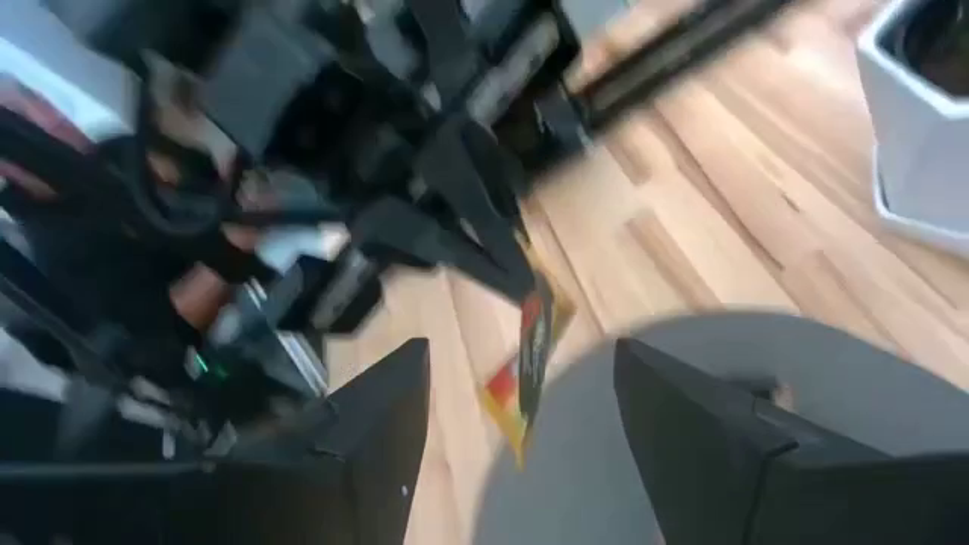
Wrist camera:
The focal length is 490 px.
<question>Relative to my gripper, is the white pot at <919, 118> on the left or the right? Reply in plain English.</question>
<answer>To center on the white pot at <919, 118>, the arm must translate right.</answer>
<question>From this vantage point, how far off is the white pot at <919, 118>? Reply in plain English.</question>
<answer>Seen from the camera, the white pot at <919, 118> lies at a depth of 0.256 metres.</answer>
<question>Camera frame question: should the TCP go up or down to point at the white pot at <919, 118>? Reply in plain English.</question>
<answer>Aiming the end effector at the white pot at <919, 118> requires, in the camera image, a move up.</answer>
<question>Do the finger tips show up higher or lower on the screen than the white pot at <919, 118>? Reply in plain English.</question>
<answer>In the picture, the finger tips appear lower than the white pot at <919, 118>.</answer>
